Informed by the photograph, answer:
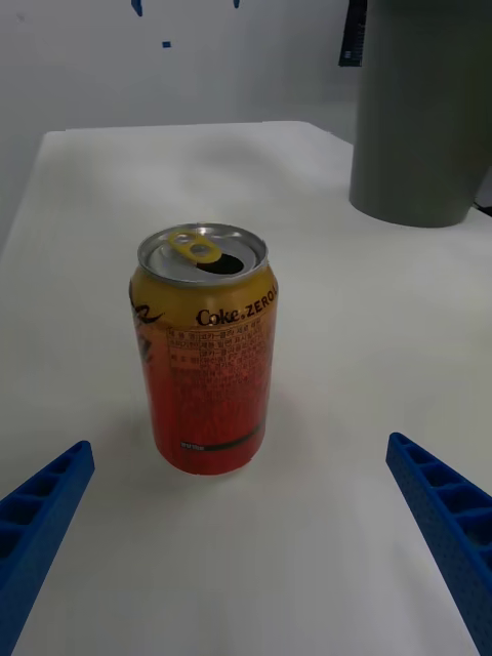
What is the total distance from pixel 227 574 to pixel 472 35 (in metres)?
0.484

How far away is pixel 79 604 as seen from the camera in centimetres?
17.0

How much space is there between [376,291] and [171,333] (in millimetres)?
280

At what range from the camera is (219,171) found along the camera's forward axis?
0.670m

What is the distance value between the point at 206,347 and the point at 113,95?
1638 millimetres

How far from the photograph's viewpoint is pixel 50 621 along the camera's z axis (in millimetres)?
165

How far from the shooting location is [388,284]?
0.400 meters

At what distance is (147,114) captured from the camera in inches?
60.14

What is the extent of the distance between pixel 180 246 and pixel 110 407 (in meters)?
0.134

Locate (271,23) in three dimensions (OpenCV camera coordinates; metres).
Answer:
(0.104, -1.101, 1.421)

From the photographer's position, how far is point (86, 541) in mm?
191

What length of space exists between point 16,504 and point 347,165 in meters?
0.744

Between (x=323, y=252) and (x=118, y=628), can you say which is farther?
(x=323, y=252)

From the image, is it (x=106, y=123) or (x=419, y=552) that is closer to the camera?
(x=419, y=552)

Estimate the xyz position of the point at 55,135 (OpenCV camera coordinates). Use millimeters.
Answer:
(-374, -393, 801)

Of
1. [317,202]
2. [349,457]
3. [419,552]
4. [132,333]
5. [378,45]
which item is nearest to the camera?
[419,552]

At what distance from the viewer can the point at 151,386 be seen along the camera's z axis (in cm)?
19.3

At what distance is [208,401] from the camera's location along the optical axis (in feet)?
0.600

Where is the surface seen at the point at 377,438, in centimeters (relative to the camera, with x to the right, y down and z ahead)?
(8.4, 6.6, 25.0)

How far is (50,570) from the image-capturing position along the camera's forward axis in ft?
0.593

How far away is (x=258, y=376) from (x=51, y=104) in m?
1.660

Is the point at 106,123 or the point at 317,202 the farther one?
the point at 106,123

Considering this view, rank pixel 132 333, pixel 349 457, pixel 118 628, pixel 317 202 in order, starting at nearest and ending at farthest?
pixel 118 628 → pixel 349 457 → pixel 132 333 → pixel 317 202
